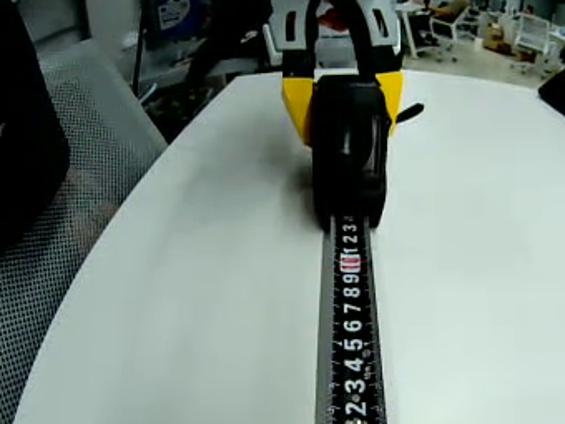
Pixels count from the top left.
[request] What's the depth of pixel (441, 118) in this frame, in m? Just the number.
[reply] 0.365
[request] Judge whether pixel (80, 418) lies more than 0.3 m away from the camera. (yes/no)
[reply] No.
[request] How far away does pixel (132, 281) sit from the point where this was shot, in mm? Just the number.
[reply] 209
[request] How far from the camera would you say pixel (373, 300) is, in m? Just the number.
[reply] 0.159
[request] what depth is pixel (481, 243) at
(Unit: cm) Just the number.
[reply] 19.8
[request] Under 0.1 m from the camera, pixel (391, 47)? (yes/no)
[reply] No.
